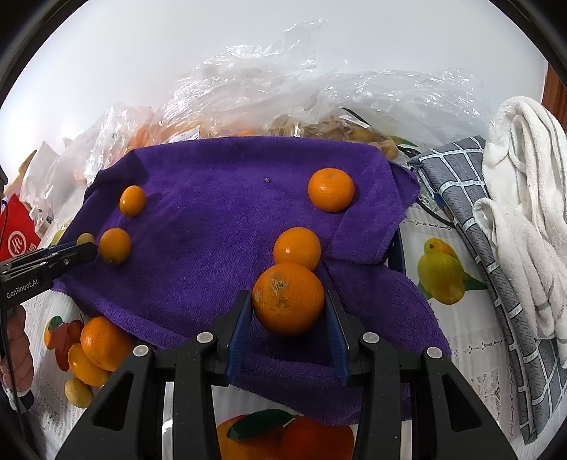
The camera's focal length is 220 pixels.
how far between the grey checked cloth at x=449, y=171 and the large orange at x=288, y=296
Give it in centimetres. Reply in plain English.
From the grey checked cloth at x=449, y=171 to the large orange at x=288, y=296 it is 19.8 cm.
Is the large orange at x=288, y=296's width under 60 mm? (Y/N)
Y.
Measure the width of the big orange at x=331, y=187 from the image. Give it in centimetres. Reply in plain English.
A grasp on the big orange at x=331, y=187 requires a jaw opening of about 3.9 cm.
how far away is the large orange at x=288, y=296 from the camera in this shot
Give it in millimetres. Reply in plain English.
Measured from the camera, the large orange at x=288, y=296 is 103 mm away.
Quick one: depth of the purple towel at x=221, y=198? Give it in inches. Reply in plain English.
The purple towel at x=221, y=198 lies at roughly 8.0 in from the camera.
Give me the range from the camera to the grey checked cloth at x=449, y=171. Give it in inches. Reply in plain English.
The range from the camera to the grey checked cloth at x=449, y=171 is 6.5 in.
